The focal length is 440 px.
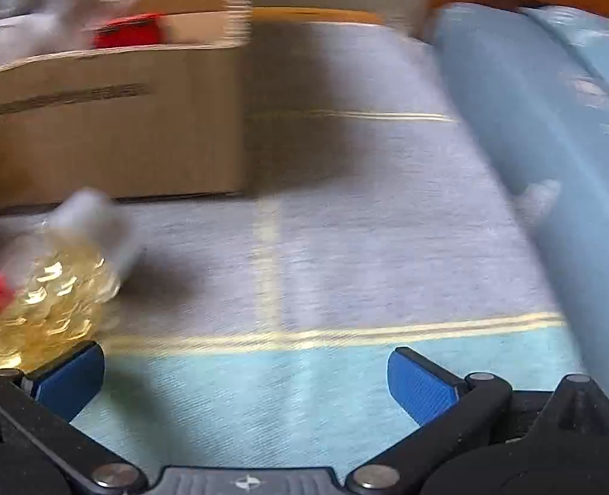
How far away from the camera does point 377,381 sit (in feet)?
0.508

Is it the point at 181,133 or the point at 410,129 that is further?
the point at 410,129

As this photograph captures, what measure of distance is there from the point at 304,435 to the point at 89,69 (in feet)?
0.507

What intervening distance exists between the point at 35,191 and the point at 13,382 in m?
0.135

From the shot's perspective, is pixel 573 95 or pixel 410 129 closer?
pixel 410 129

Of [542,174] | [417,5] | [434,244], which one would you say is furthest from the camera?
[417,5]

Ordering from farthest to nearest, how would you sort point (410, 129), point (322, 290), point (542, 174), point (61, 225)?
1. point (542, 174)
2. point (410, 129)
3. point (322, 290)
4. point (61, 225)

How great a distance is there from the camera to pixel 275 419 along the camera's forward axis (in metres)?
0.142

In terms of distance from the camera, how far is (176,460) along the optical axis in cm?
12.9

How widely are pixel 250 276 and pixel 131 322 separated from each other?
5.2 cm

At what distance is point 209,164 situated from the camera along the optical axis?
0.187 m

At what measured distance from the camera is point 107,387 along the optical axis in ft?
0.466

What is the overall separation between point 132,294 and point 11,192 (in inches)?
3.43

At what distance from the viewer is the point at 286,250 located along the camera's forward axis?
19.1cm

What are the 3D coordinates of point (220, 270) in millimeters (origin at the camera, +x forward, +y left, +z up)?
(181, 35, -10)

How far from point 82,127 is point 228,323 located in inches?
3.98

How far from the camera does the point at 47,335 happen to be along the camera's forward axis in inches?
5.04

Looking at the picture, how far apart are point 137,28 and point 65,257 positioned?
0.583 feet

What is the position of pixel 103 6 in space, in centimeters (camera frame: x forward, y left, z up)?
(25.6, 13.7, 17.2)

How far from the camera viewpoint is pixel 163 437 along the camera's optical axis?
13.3cm

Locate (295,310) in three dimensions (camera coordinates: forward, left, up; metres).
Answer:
(0.172, 0.003, -0.025)

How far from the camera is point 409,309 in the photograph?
177 millimetres

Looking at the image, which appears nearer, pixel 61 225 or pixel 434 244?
pixel 61 225
